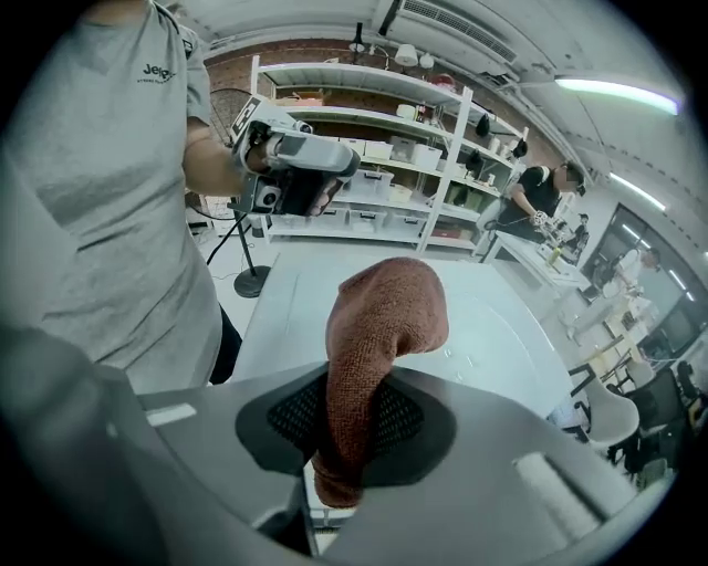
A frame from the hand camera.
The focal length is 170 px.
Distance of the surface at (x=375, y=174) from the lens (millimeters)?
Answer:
about 1495 mm
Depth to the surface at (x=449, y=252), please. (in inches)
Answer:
about 91 in
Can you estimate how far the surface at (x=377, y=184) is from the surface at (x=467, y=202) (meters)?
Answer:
about 1.42 m
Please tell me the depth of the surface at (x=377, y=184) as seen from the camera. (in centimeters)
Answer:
about 163 cm
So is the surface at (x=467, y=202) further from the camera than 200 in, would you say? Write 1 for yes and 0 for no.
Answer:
0
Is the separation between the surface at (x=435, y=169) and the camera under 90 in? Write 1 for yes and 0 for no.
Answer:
1
